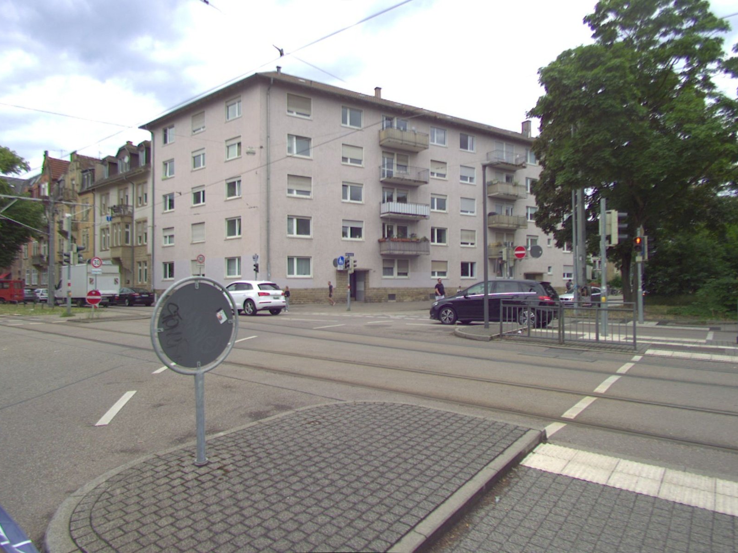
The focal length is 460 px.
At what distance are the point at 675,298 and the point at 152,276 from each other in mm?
39145

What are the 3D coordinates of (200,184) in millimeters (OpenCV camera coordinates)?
(-13426, -7115, 36060)

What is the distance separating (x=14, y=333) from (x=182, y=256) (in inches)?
906

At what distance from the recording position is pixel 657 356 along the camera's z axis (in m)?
9.02

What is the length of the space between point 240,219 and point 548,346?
2667cm

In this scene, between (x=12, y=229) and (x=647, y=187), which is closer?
(x=647, y=187)

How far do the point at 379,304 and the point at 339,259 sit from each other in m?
5.02

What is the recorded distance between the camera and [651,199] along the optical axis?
18577mm

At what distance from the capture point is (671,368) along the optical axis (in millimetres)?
7901

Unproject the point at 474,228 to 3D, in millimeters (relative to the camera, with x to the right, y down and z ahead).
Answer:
(9729, -4333, 43207)

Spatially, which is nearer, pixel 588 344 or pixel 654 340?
pixel 588 344

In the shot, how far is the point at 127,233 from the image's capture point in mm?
42776

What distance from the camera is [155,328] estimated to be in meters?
16.0

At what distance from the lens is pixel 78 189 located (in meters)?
50.3

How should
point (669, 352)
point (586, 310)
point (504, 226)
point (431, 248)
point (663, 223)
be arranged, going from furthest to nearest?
point (504, 226), point (431, 248), point (663, 223), point (586, 310), point (669, 352)

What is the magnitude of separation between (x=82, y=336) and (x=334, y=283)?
21788 millimetres

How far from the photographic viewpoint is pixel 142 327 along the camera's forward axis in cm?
1679

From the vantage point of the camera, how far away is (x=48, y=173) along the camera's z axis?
55.8 meters

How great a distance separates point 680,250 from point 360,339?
2427 centimetres

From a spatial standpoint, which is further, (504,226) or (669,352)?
(504,226)

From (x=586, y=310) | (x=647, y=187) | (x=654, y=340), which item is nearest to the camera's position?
(x=586, y=310)

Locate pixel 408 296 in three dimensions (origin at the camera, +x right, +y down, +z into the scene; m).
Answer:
(3.26, 1.59, 38.76)

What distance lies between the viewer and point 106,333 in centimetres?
1469
